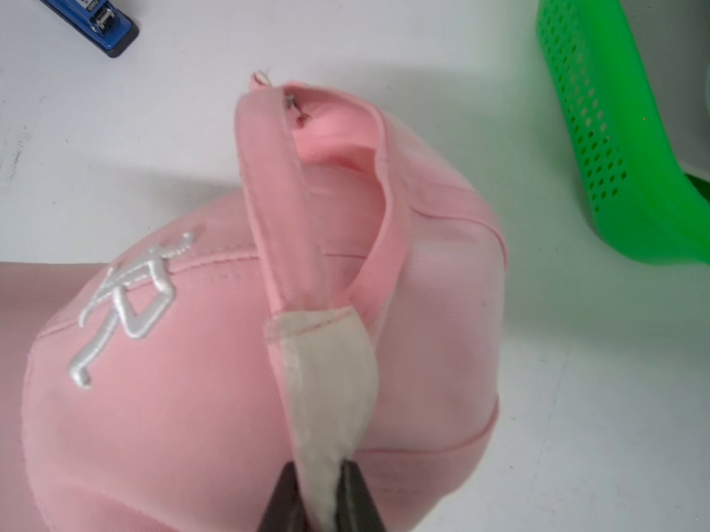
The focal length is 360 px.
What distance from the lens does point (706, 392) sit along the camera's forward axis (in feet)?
0.75

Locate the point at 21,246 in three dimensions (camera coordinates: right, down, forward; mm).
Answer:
(-280, -15, 268)

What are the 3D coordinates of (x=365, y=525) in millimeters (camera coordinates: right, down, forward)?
(2, 45, 64)

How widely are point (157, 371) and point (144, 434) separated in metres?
0.02

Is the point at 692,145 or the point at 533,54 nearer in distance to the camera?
the point at 692,145

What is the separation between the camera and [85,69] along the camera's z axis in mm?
308

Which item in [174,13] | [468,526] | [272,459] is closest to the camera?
[272,459]

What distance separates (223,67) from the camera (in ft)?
0.98

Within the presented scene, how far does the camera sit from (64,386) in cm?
9.9

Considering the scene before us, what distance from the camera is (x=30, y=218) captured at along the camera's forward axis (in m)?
0.27

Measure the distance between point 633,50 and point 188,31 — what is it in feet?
1.06

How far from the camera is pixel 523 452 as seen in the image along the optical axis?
0.731 ft

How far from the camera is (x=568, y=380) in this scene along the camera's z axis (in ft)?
0.76

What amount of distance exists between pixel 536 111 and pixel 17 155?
17.01 inches

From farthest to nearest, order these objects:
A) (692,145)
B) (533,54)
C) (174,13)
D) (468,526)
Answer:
(174,13), (533,54), (692,145), (468,526)

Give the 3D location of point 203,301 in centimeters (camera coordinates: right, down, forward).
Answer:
(-4.3, 1.0, 9.7)

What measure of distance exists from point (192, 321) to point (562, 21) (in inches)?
10.54

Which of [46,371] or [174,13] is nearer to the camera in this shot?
[46,371]

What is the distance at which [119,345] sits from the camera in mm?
98

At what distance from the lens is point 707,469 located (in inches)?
8.61

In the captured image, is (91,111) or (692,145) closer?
(692,145)

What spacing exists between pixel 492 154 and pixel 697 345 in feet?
0.53

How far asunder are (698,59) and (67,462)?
0.38 meters
